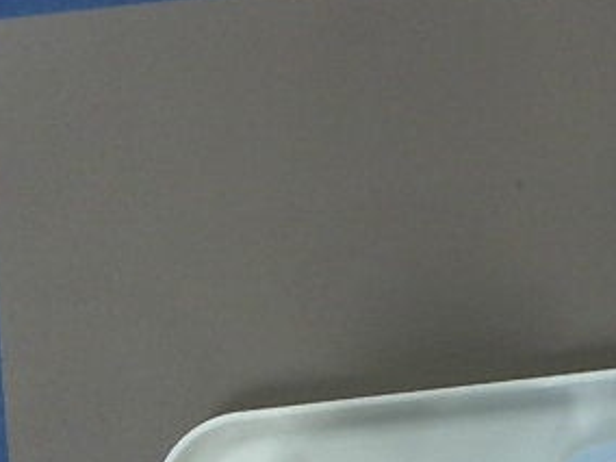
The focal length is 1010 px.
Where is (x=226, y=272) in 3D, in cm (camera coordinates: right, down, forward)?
(-2.8, 1.4, 35.7)

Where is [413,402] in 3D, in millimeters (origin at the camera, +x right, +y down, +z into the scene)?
(35, 57, 334)

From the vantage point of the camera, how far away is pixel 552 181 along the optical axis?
0.34m

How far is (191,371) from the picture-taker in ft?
1.18

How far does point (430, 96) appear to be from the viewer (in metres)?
0.35

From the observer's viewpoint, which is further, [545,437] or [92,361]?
[92,361]

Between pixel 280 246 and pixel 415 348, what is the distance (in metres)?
0.06

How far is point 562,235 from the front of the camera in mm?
336

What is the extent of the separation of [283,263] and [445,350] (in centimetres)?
6.4

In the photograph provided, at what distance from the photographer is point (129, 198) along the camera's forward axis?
365 mm

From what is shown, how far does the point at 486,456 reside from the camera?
1.102 feet

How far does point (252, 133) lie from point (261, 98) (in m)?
0.01

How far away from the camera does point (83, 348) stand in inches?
14.41

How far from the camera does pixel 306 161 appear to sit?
1.159ft

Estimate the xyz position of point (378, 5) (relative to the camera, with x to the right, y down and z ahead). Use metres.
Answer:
(0.025, -0.078, 0.350)

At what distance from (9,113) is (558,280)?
0.20 m

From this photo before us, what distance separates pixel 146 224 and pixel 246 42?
74 mm

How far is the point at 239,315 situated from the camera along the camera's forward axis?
35.6cm

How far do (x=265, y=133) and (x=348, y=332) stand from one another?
0.248ft

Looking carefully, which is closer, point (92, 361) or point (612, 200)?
point (612, 200)
